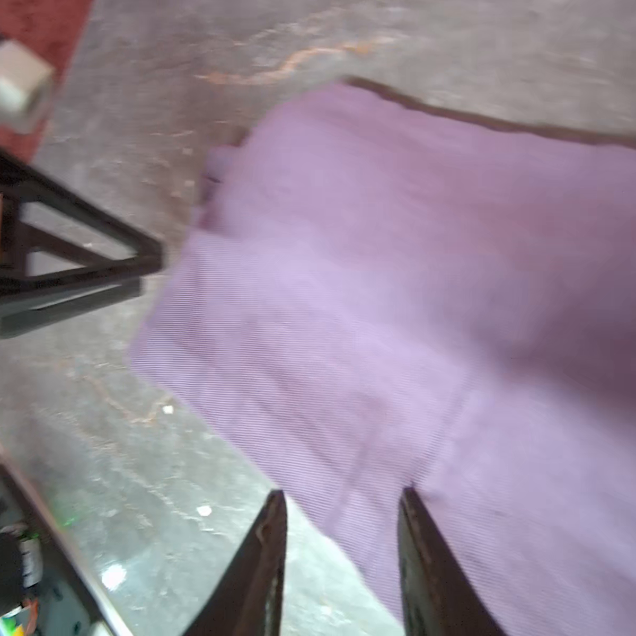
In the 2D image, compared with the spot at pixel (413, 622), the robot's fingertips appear higher.
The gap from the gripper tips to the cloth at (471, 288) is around 13.7 centimeters.
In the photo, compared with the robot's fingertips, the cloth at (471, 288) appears higher.
